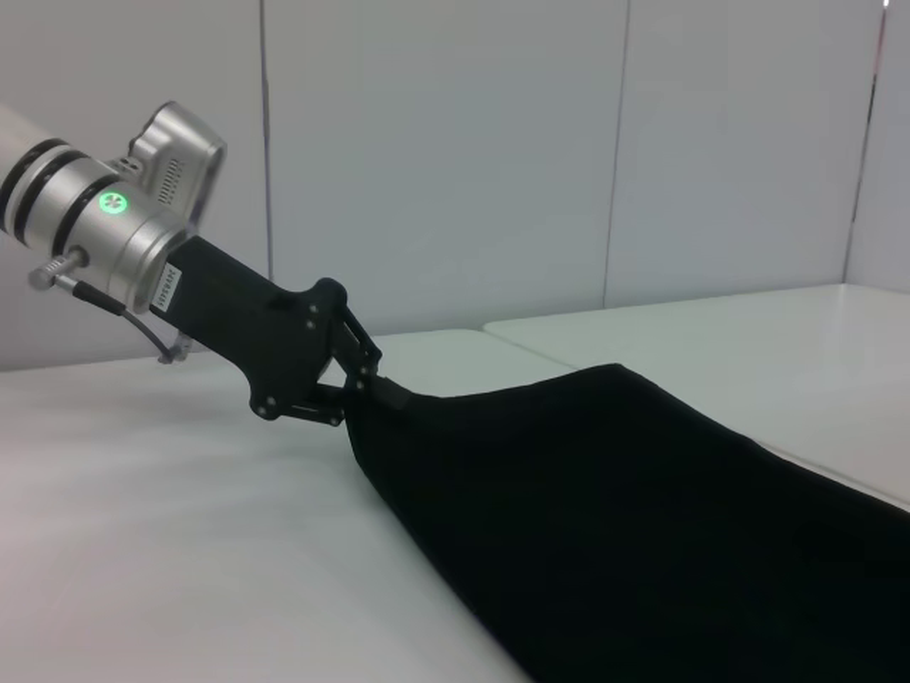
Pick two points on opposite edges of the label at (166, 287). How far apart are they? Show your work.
Actual span ≈ 2.4 cm
Edge pixels: (158, 308), (174, 268)
Apparent span = sqrt((174 - 158)^2 + (308 - 268)^2) = 43 px
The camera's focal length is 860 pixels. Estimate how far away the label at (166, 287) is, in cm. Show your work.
Depth = focal length * actual span / apparent span = 860 * 2.4 / 43 = 48.0 cm
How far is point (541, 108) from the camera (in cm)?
88.2
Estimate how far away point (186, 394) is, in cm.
64.4
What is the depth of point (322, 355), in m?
0.485
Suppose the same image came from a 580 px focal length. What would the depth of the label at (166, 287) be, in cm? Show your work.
Depth = focal length * actual span / apparent span = 580 * 2.4 / 43 = 32.4 cm
